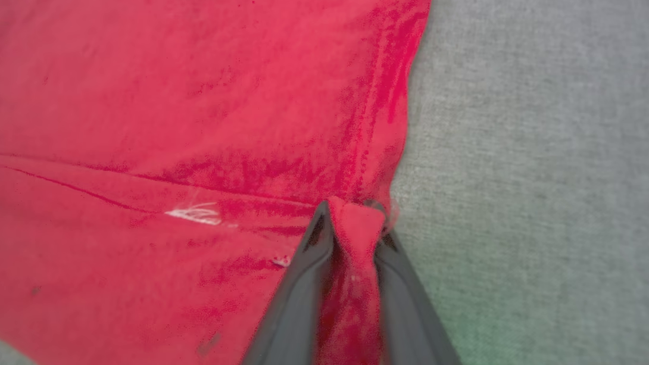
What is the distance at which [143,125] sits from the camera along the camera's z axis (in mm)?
122

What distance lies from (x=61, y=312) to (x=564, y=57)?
0.212 meters

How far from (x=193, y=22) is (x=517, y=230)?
0.158 meters

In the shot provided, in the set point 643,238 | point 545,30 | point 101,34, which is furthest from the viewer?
point 101,34

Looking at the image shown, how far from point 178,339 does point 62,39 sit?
157mm

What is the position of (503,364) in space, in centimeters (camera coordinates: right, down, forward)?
(5.4, 5.5, 8.1)

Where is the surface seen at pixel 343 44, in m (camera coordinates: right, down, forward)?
(0.008, -0.055, 0.117)

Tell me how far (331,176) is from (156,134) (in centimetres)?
7.2

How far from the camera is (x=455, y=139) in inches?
4.10

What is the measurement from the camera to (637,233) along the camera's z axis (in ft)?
0.281

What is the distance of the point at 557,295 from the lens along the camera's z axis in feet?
0.275

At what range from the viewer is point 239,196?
0.105m

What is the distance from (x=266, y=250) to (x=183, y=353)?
0.041 metres

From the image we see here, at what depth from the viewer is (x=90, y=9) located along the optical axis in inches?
6.05

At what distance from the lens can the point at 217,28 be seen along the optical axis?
133mm

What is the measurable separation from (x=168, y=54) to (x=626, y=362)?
202 mm

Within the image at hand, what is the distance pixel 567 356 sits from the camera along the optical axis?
79 millimetres

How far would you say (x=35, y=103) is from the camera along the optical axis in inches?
5.38

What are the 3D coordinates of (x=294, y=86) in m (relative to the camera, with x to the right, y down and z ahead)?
(-0.012, -0.037, 0.115)

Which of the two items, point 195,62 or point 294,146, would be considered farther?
point 195,62

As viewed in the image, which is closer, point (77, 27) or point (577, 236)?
point (577, 236)

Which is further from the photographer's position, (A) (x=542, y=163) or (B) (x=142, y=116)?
(B) (x=142, y=116)

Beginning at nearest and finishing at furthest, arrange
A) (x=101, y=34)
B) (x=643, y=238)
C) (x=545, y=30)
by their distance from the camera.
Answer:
(x=643, y=238), (x=545, y=30), (x=101, y=34)
